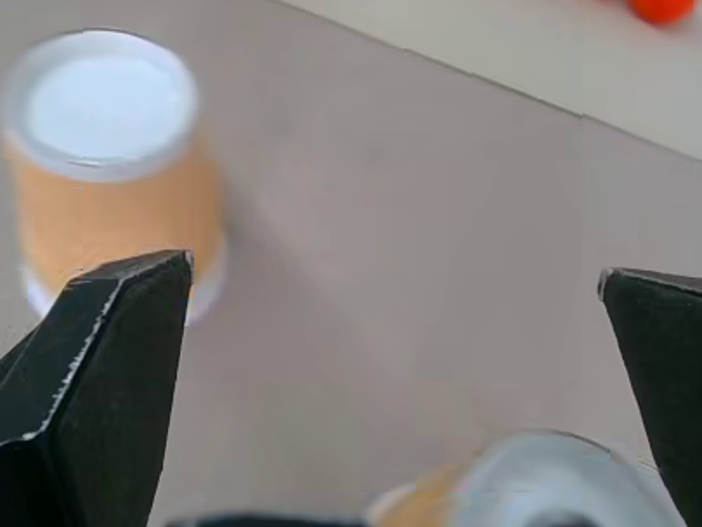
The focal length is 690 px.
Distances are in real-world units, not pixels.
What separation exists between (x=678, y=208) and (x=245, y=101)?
0.213 metres

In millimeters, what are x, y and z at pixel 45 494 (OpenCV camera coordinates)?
(-27, 20, 60)

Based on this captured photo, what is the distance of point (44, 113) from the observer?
7.22 inches

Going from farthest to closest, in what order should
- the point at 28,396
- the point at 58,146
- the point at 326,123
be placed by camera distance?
the point at 326,123, the point at 58,146, the point at 28,396

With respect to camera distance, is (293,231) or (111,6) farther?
(111,6)

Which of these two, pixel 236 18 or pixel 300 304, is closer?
pixel 300 304

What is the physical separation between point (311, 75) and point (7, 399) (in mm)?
284

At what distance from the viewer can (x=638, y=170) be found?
0.337 m

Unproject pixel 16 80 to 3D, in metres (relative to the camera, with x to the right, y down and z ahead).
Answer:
(-0.093, -0.051, 0.188)

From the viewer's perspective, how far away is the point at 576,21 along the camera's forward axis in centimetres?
39.1

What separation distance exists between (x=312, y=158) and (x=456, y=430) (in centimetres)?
13.1

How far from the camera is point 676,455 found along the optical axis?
84 millimetres

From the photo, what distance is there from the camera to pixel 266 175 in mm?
288

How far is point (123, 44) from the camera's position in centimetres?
20.3

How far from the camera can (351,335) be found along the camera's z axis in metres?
0.256

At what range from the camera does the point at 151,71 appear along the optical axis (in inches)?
7.80

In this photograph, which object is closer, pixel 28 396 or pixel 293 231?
pixel 28 396

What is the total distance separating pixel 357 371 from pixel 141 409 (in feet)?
0.573

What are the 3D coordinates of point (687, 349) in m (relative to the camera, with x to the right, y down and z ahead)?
(0.040, 0.010, 0.081)

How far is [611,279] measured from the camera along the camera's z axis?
0.099m

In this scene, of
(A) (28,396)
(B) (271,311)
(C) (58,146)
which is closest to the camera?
(A) (28,396)

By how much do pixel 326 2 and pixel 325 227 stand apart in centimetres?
14.5
